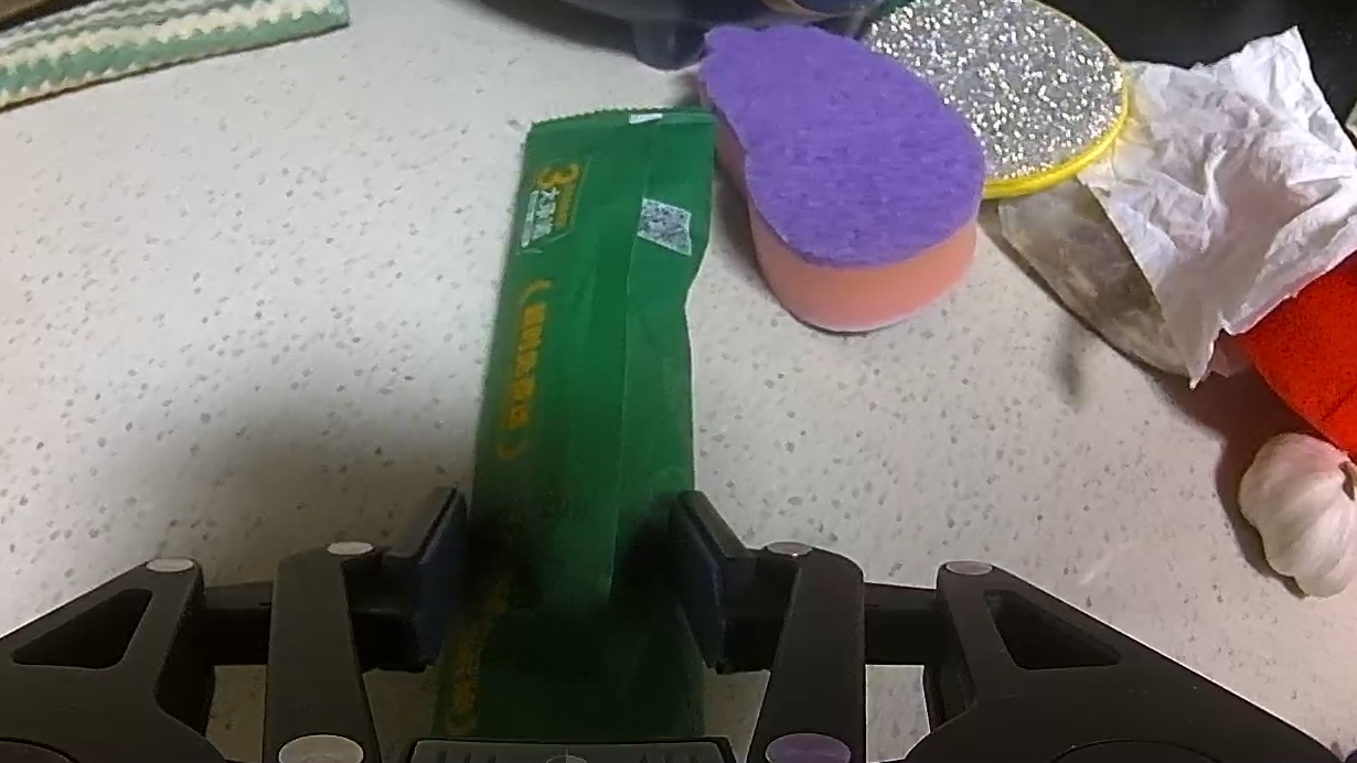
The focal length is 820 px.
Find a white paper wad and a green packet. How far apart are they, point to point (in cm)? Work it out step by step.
White paper wad: at (1237, 193), depth ~ 16.6 cm
Green packet: at (563, 646), depth ~ 11.9 cm
Gap across the image ~ 20.2 cm
Depth gap = 16.6 - 11.9 = 4.7 cm
Total distance = sqrt(gap across the image**2 + depth gap**2) = sqrt(20.2**2 + 4.7**2) = 20.7 cm
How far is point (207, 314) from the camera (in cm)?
19.7
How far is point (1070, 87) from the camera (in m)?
0.228
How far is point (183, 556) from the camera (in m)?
0.154
